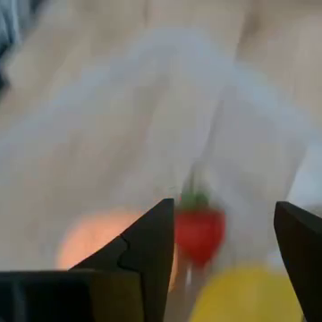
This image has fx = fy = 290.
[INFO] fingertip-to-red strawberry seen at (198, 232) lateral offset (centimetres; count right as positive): -0.8
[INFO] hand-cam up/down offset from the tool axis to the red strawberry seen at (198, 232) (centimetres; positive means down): 3.1
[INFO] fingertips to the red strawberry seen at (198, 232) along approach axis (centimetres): 3.3
